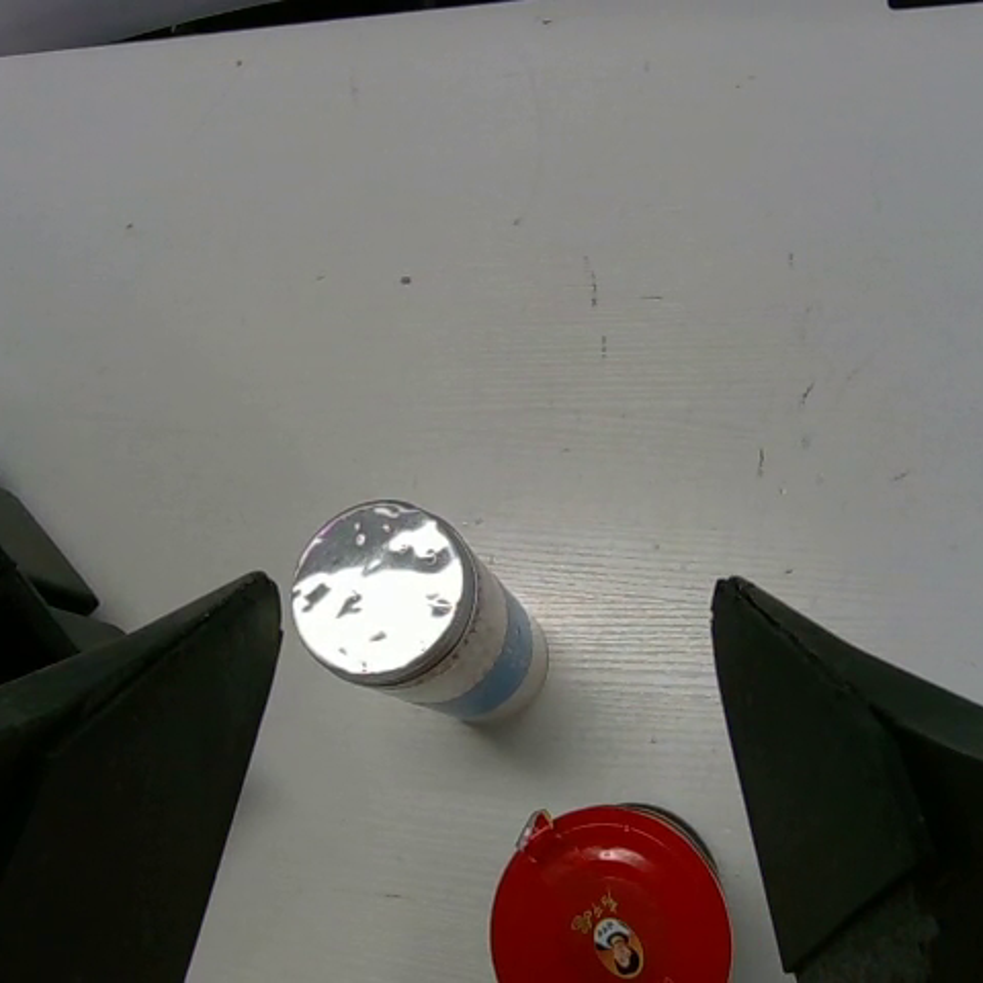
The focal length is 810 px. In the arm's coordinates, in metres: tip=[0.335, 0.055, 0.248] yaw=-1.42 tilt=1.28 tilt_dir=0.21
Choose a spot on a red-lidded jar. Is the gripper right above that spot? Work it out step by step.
Red-lidded jar: at (607, 895)
Going straight down, the gripper lands at: (619, 732)
Error right in the image ~ 0.008 m
Error up in the image ~ -0.058 m
Image right, in the arm's axes = (cos(yaw), sin(yaw)) = (cos(-1.42), sin(-1.42)) = (0.150, -0.989)
Image up, in the arm's axes = (-sin(yaw), cos(yaw)) = (0.989, 0.150)
Move = error right * image right + error up * image up = 0.008 * (0.150, -0.989) + (-0.058) * (0.989, 0.150) = (-0.056, -0.017) m
New position = tip + move = (0.335, 0.055) + (-0.056, -0.017) = (0.279, 0.038) m
Length of the move = sqrt((-0.056)**2 + (-0.017)**2) = 0.059 m
Lined up (within 0.02 m)? 0.059 >= 0.02, so no
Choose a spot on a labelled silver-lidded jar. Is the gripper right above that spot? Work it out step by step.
Labelled silver-lidded jar: at (398, 609)
Going straight down, the gripper lands at: (619, 732)
Error right in the image ~ -0.051 m
Error up in the image ~ 0.021 m
Image right, in the arm's axes = (cos(yaw), sin(yaw)) = (cos(-1.42), sin(-1.42)) = (0.150, -0.989)
Image up, in the arm's axes = (-sin(yaw), cos(yaw)) = (0.989, 0.150)
Move = error right * image right + error up * image up = -0.051 * (0.150, -0.989) + 0.021 * (0.989, 0.150) = (0.013, 0.054) m
New position = tip + move = (0.335, 0.055) + (0.013, 0.054) = (0.348, 0.109) m
Length of the move = sqrt(0.013**2 + 0.054**2) = 0.056 m
Lined up (within 0.02 m)? 0.056 >= 0.02, so no
